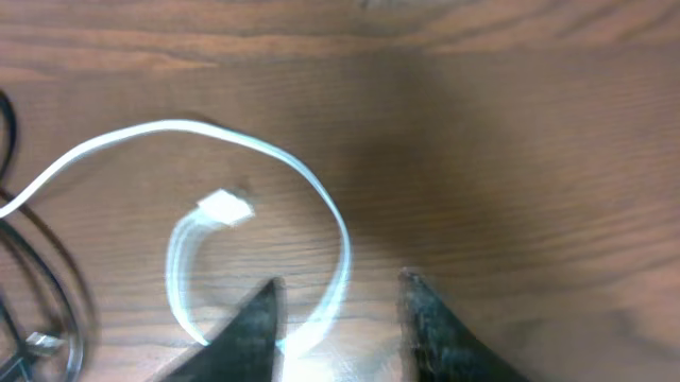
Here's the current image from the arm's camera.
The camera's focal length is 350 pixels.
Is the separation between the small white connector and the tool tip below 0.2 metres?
Yep.

